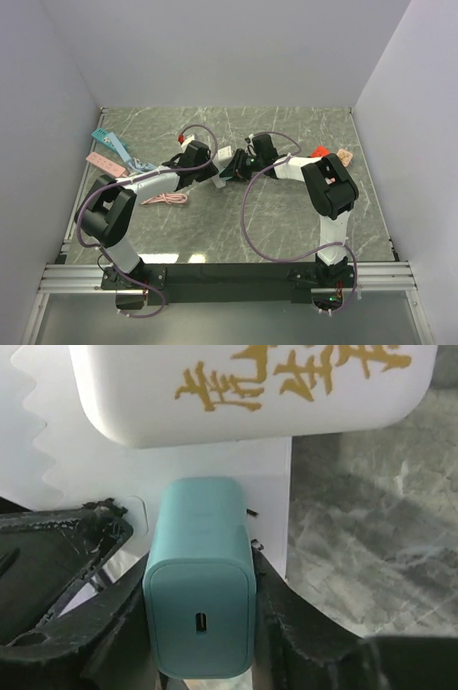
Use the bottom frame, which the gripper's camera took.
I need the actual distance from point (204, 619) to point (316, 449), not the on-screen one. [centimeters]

Around 7 cm.

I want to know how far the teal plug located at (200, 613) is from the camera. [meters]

Around 0.11 m.

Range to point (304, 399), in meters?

Around 0.09 m.

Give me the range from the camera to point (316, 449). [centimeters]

Around 15 cm.

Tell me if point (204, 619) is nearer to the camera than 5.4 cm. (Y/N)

N.

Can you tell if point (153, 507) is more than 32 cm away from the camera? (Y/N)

N.

